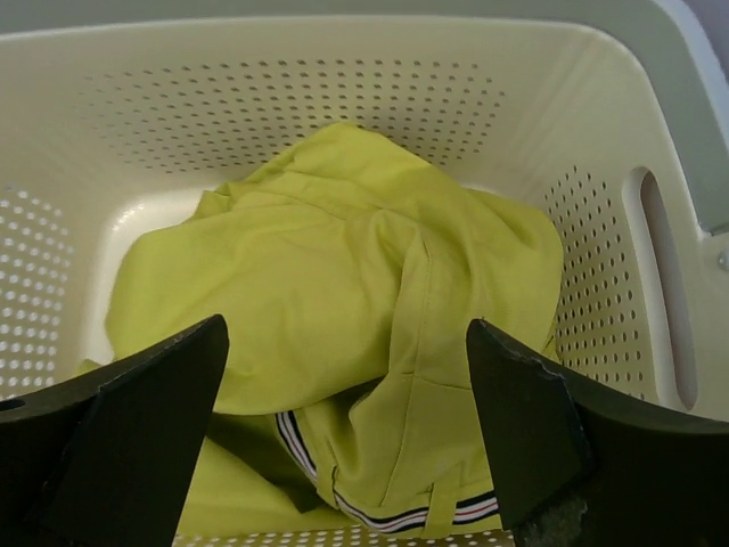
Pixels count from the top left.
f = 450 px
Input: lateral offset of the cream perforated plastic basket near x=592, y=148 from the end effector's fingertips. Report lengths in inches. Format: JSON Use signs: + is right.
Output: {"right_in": 4.8}
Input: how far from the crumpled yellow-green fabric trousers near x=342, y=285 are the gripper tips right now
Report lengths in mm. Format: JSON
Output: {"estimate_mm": 71}
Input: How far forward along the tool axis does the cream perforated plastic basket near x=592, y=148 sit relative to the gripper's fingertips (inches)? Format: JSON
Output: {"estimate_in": 4.6}
